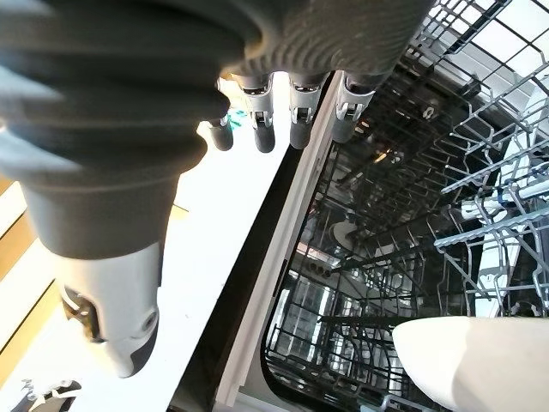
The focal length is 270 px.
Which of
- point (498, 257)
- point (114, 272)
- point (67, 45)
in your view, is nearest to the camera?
point (67, 45)

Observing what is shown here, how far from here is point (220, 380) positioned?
0.173 metres

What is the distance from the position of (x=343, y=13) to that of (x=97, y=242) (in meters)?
0.074

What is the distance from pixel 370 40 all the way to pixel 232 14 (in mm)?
40

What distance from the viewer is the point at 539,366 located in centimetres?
7.2

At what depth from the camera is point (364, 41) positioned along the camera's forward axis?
71 mm

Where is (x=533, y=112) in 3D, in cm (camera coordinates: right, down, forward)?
(35.5, -14.0, 34.9)

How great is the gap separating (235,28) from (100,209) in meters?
0.044

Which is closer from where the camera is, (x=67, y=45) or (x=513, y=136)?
(x=67, y=45)

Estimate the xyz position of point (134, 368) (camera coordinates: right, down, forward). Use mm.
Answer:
(-40, 47, 85)

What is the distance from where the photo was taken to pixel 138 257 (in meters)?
0.063

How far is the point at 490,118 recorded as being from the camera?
1.362 ft

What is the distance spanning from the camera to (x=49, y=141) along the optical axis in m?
0.045

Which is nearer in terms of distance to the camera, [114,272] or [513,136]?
[114,272]

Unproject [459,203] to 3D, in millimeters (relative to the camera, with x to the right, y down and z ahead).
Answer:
(263, -20, 362)

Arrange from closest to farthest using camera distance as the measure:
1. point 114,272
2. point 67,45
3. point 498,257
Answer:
point 67,45
point 114,272
point 498,257

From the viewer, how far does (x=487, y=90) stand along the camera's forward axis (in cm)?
43.7

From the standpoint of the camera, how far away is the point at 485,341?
3.33 inches

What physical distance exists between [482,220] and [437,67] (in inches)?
11.14

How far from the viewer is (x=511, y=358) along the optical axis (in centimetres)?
7.8

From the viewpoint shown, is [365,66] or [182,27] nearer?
[182,27]

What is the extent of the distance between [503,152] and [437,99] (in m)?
0.167

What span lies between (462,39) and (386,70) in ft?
1.548
